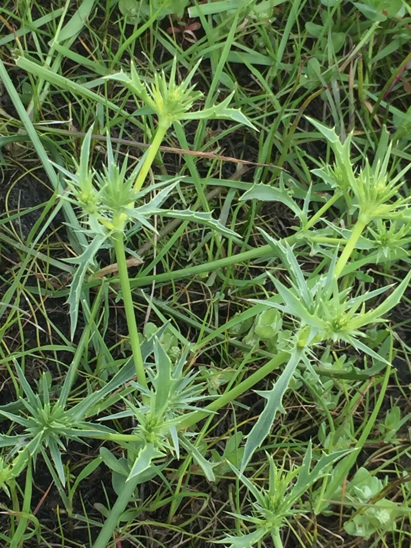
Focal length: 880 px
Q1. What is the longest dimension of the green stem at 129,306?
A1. 7cm

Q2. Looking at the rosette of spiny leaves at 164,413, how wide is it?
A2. 5cm

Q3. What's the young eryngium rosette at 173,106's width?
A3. 6cm

